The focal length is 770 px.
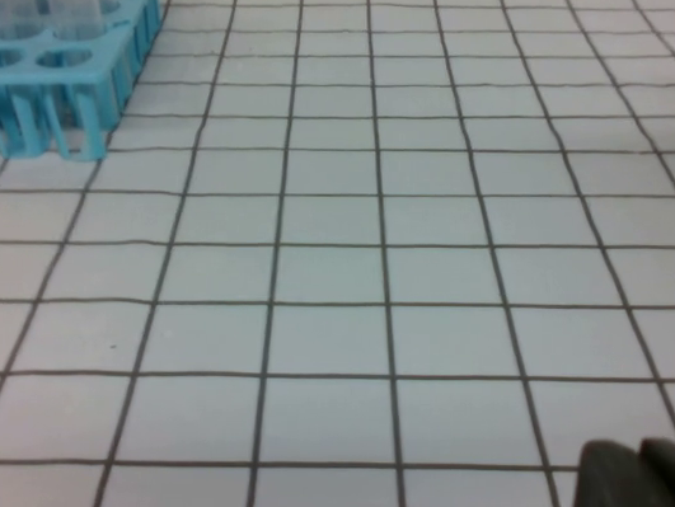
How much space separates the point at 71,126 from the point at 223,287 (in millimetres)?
137

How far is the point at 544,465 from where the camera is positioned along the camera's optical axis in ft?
0.839

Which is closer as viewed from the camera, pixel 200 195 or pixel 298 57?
pixel 200 195

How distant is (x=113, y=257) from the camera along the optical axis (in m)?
0.334

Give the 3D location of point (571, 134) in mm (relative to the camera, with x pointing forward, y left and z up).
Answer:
(422, -126, 64)

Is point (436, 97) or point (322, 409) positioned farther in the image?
point (436, 97)

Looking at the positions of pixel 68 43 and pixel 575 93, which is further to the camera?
pixel 575 93

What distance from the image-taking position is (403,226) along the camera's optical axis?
356 millimetres

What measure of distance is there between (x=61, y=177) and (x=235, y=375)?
0.161 m

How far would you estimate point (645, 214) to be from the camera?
36.6 centimetres

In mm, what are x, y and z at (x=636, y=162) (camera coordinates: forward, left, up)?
(401, -152, 47)

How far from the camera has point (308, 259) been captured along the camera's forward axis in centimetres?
33.7

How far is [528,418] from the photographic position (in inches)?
10.66

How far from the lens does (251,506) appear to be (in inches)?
9.50

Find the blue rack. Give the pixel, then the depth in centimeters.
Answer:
[37,64], 36.4 centimeters

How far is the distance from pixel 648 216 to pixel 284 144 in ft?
0.602

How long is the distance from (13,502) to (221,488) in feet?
0.216

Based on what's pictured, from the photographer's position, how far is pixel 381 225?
0.356 m
